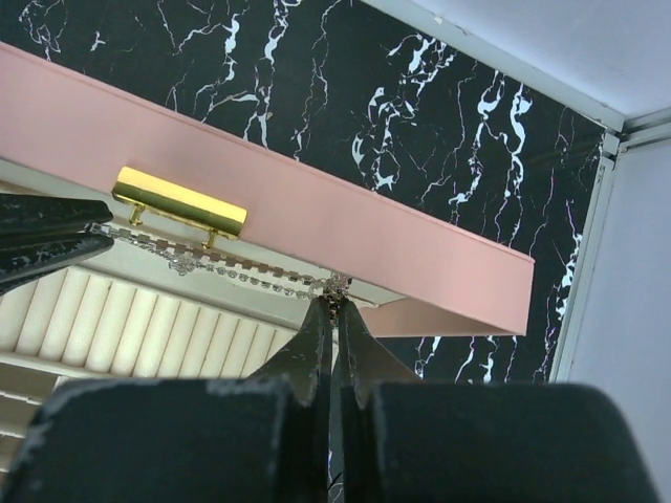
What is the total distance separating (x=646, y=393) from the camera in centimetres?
40.6

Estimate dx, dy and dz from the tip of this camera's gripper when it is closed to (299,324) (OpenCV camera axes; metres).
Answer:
(-0.026, 0.028, 0.134)

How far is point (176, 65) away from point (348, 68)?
149mm

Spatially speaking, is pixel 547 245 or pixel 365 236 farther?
pixel 547 245

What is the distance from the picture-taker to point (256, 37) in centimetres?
35.2

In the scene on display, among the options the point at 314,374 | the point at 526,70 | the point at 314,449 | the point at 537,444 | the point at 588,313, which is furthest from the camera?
the point at 588,313

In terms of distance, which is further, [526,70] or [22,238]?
[526,70]

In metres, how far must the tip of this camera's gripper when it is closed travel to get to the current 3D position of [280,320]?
0.137

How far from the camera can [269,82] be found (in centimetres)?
35.6

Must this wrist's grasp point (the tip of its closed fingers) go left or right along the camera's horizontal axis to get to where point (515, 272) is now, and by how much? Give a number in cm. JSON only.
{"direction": "right", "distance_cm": 6.2}

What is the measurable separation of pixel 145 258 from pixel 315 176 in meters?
0.178

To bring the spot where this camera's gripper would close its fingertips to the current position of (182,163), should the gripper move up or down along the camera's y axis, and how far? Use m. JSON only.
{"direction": "up", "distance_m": 0.043}

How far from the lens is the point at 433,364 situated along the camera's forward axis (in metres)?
0.404

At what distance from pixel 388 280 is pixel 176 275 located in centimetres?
18.1

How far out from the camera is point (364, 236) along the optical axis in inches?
4.81

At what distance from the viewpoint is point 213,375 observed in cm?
29.0

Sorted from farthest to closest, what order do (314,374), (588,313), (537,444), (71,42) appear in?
(588,313), (71,42), (314,374), (537,444)

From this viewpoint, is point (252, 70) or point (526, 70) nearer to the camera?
point (252, 70)

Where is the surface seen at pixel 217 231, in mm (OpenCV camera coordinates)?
(-31, -6, 105)

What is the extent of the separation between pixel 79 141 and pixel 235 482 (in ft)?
0.328

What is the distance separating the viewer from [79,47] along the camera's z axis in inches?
12.31

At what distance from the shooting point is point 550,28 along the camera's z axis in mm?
399

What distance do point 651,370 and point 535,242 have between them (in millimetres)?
169

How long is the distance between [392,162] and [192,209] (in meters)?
0.311

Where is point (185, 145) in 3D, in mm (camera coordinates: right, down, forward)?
(-41, -29, 108)

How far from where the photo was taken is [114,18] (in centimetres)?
32.0

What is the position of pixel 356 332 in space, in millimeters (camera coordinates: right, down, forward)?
(5, 20, 109)
